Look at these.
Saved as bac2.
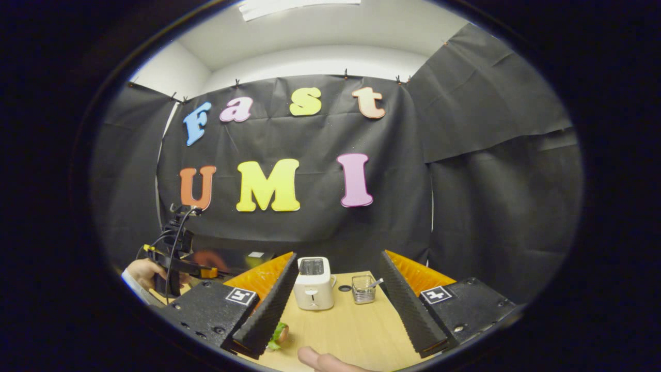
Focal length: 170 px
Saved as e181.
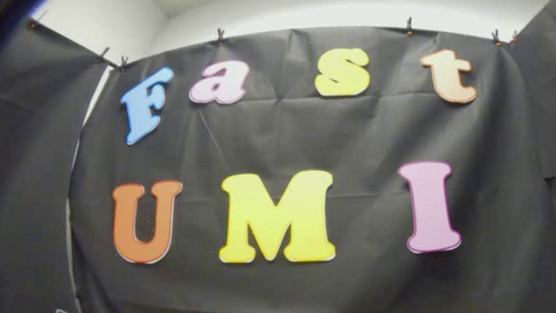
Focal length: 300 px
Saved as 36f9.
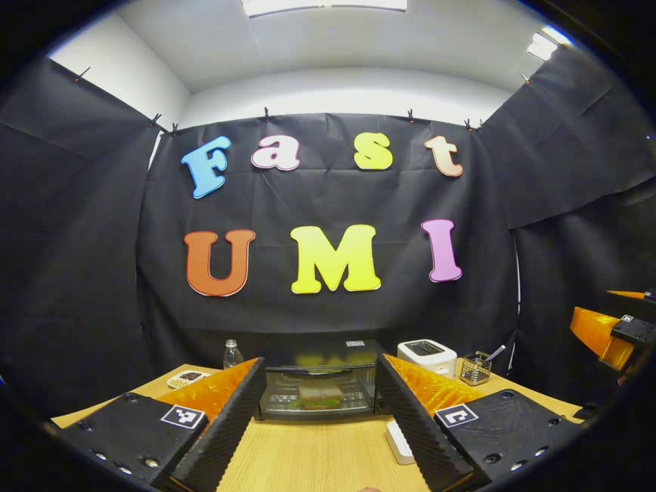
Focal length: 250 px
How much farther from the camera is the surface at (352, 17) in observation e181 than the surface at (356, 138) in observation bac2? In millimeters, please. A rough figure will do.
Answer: 321 mm
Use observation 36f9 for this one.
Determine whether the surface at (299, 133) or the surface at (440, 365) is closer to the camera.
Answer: The surface at (440, 365)
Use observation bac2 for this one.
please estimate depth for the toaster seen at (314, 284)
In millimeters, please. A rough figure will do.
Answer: 427 mm
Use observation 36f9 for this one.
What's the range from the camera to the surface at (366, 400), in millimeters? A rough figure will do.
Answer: 420 mm
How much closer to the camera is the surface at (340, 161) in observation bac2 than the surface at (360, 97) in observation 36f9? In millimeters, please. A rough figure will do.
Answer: 351 mm
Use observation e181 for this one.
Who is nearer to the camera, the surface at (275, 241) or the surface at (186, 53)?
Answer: The surface at (275, 241)
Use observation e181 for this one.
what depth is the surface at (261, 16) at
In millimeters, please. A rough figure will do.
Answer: 1300 mm
